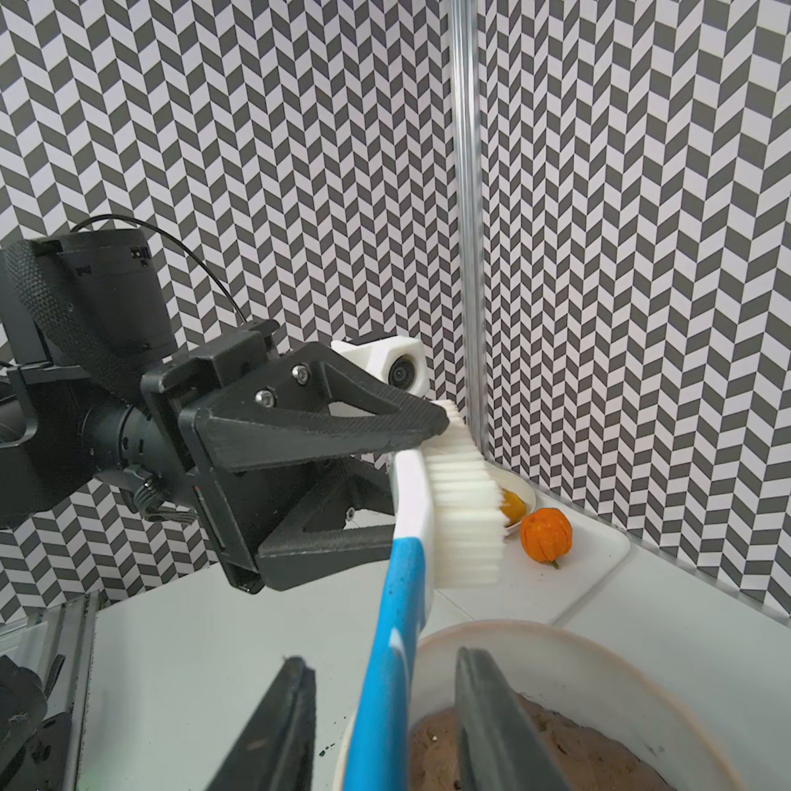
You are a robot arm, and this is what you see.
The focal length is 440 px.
- claw tip to the blue handle @ (394, 658) distance: 1.4 cm
